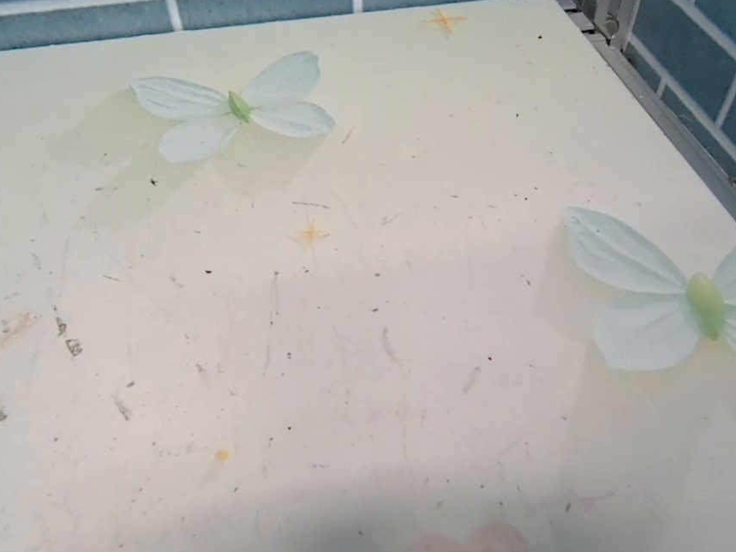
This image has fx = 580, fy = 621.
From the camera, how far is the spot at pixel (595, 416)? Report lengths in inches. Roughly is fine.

about 8 in

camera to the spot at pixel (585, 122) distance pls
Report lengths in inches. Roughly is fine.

about 12 in

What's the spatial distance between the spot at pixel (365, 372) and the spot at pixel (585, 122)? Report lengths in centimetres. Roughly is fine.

about 19 cm

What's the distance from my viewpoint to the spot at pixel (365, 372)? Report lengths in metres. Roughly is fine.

about 0.21 m

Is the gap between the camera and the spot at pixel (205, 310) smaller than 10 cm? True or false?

false

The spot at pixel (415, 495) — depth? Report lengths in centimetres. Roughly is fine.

about 18 cm

